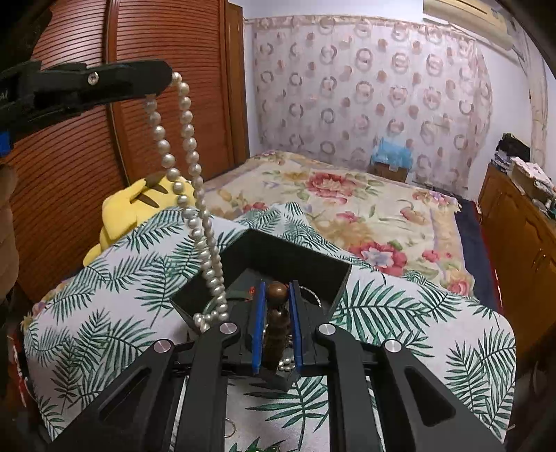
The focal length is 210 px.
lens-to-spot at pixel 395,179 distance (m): 1.517
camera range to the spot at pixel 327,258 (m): 0.208
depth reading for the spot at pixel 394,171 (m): 1.495
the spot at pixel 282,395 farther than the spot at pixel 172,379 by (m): 0.094
